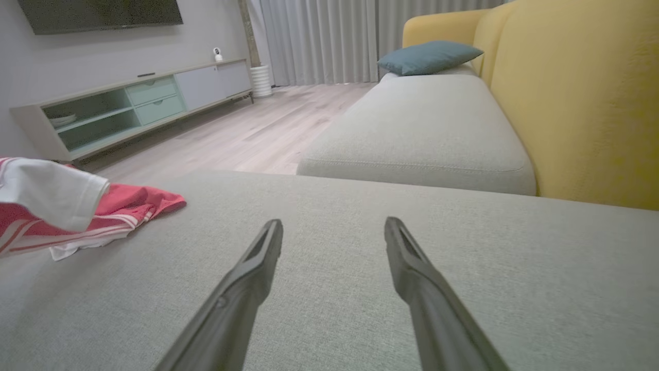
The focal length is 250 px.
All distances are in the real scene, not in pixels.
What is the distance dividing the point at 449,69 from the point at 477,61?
21.7 centimetres

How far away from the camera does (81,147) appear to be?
1696 millimetres

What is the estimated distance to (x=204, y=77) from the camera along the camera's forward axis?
2444 mm

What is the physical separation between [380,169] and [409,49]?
4.661 ft

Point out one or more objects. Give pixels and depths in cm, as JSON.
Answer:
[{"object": "garment", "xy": [56, 206], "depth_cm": 28.7}, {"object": "blue pillow", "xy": [430, 56], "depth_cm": 143.3}]

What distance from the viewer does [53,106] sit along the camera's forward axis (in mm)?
1584

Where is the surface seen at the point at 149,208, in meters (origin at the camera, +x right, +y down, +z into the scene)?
(-0.297, 0.004, 0.411)

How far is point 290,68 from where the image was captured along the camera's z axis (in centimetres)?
388.9

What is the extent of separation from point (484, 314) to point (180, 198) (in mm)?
465

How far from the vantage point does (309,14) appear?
3384 millimetres

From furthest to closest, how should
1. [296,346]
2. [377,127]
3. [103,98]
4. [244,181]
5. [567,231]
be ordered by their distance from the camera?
[103,98]
[377,127]
[244,181]
[567,231]
[296,346]

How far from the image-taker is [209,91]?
2.53 meters

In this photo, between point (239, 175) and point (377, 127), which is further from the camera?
point (377, 127)

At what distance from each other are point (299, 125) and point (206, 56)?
65.74 inches

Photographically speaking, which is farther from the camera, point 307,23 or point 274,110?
point 307,23

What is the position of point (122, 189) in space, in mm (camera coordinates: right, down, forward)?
(-337, -26, 402)

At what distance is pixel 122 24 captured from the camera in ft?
6.45

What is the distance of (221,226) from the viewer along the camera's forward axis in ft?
1.21
